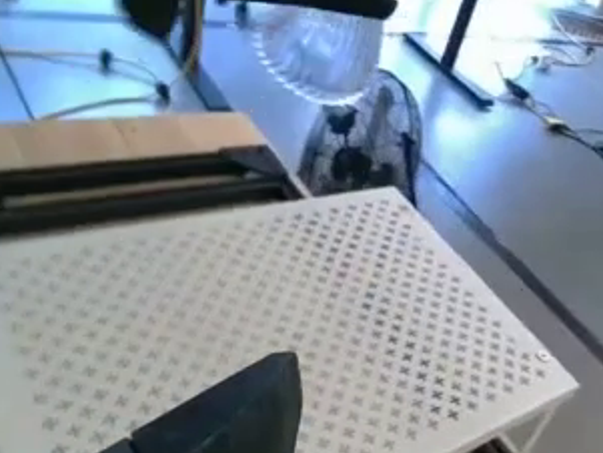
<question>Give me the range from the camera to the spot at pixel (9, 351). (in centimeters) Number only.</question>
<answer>35.7</answer>
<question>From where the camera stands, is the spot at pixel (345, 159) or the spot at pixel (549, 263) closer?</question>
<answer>spot at pixel (345, 159)</answer>
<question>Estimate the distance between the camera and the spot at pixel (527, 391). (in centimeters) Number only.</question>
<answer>39.1</answer>
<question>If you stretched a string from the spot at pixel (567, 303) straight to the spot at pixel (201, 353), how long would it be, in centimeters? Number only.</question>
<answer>202.9</answer>
